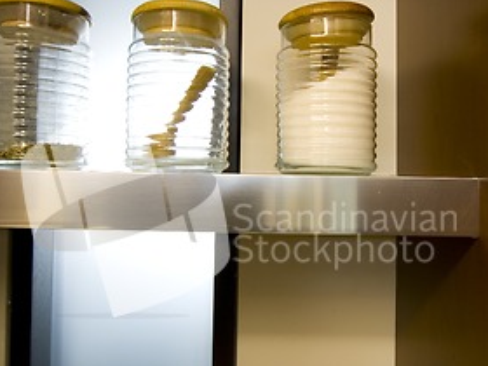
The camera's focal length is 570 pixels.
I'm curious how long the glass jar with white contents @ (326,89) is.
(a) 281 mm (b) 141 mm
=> (b) 141 mm
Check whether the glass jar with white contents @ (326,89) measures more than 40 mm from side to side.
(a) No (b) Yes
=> (b) Yes
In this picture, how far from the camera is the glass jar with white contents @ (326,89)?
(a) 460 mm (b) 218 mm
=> (a) 460 mm
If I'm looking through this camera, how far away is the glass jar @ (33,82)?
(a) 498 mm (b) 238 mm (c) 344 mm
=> (a) 498 mm
